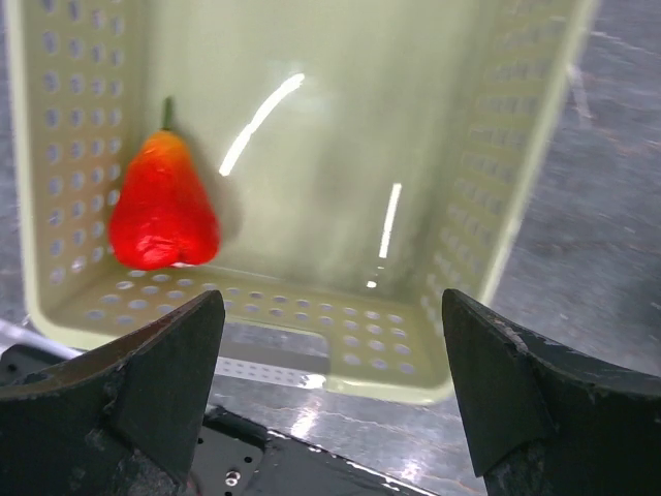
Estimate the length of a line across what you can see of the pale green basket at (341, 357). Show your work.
Real size ≈ 21.2 cm
Edges: (21, 202), (526, 202)
Size in the image = 526 - 21 = 505 px
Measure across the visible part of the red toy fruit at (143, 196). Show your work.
Real size ≈ 4.4 cm
Edges: (114, 208), (196, 176)
Size in the image = sqrt((196 - 114)^2 + (208 - 176)^2) = 88 px
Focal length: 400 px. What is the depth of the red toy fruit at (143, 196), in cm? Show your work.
Depth = focal length * real size / size in the image = 400 * 4.4 / 88 = 20.0 cm
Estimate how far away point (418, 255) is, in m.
0.262
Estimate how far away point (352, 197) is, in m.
0.250
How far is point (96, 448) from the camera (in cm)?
7.1
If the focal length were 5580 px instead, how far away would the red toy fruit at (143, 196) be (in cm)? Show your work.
Depth = focal length * real size / size in the image = 5580 * 4.4 / 88 = 279.0 cm
